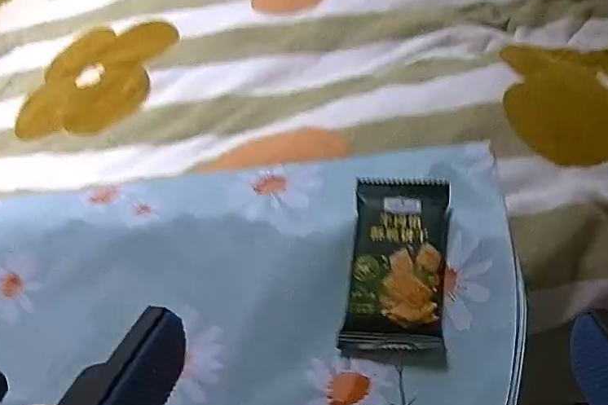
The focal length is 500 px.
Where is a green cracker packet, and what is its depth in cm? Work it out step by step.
Position in the image: (397, 267)
Edges: (351, 263), (446, 267)
Span in the image = √((446 - 351)² + (267 - 263)²) = 95 px
Physical span ≈ 4.9 cm
Distance = focal length · physical span / span in the image = 500 · 4.9 / 95 = 25.8 cm
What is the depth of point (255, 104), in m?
0.598
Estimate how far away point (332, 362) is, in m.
0.234
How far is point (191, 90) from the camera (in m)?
0.627
